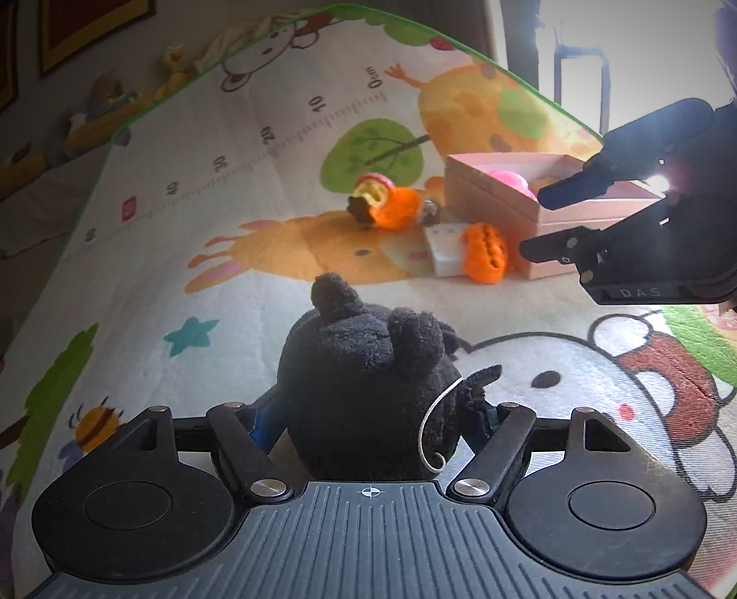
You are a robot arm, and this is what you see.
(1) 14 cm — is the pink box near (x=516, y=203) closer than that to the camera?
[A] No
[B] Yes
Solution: [A]
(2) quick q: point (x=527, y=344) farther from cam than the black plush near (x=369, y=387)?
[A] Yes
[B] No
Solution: [A]
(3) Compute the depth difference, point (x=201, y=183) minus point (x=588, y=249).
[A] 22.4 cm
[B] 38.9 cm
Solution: [B]
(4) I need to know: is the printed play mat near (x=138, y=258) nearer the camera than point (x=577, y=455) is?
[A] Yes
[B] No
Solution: [B]
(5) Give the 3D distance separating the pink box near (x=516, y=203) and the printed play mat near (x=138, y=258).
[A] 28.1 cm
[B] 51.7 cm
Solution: [B]
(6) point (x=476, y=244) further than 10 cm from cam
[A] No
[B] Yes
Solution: [B]
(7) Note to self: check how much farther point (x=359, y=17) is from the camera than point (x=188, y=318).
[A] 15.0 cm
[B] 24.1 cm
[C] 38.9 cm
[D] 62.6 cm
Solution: [B]
